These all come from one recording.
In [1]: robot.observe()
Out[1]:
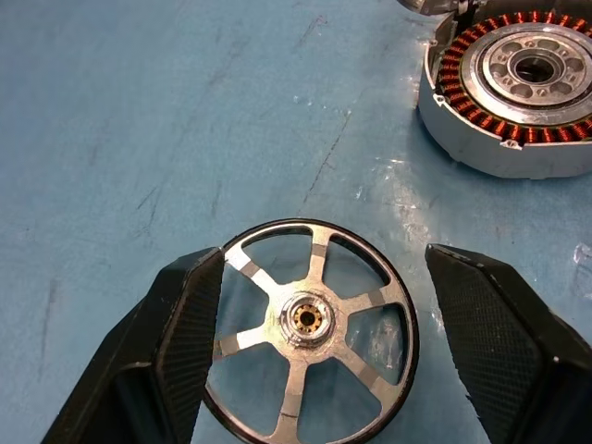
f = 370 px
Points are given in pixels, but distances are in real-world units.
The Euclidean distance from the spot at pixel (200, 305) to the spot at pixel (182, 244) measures ten centimetres.
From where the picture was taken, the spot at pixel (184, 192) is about eighteen centimetres away.
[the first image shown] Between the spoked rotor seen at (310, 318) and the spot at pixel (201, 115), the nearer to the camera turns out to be the spoked rotor seen at (310, 318).
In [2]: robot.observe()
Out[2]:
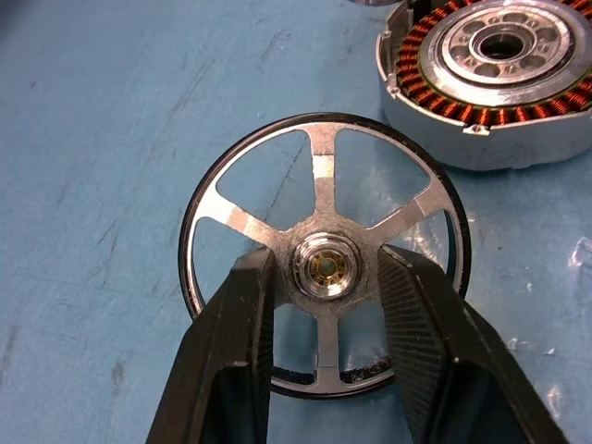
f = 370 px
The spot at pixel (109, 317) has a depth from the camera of seventeen centimetres.
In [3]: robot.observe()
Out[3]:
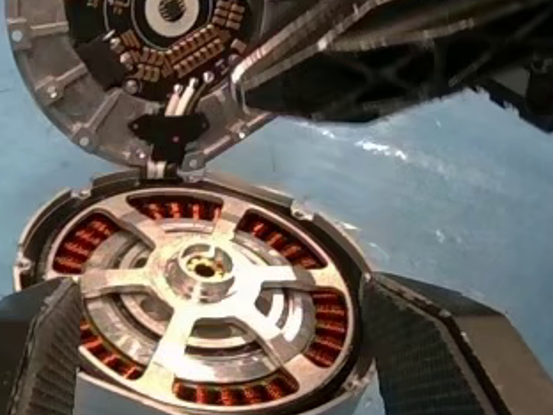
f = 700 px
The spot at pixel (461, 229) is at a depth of twenty-nine centimetres.
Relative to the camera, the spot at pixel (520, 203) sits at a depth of thirty-two centimetres.
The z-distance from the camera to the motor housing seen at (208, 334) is sixteen centimetres.
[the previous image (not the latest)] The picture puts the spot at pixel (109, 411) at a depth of fifteen centimetres.
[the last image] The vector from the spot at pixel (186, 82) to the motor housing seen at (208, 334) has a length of seven centimetres.
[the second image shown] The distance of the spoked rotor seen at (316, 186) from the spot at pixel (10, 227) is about twenty-one centimetres.
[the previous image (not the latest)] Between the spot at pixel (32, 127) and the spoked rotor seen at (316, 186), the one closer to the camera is the spoked rotor seen at (316, 186).
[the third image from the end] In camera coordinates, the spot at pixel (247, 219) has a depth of seventeen centimetres.
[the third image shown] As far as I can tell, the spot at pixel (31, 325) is eight centimetres from the camera.
